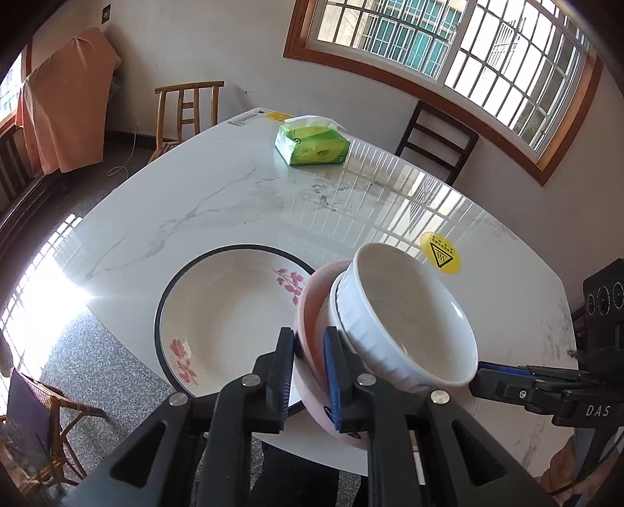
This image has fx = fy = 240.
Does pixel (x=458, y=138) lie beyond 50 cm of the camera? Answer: yes
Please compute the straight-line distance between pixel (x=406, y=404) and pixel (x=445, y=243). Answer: Best guess: 43.2 cm.
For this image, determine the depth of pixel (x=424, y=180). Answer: Roughly 55.0 cm.
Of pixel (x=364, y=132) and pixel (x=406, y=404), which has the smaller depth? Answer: Pixel (x=406, y=404).
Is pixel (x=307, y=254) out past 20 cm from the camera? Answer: yes
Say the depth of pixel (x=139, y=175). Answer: About 36.1 cm from the camera.
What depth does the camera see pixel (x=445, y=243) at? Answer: It's roughly 41.4 cm from the lens.
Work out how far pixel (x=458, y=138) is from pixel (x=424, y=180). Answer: Around 65.0 cm.
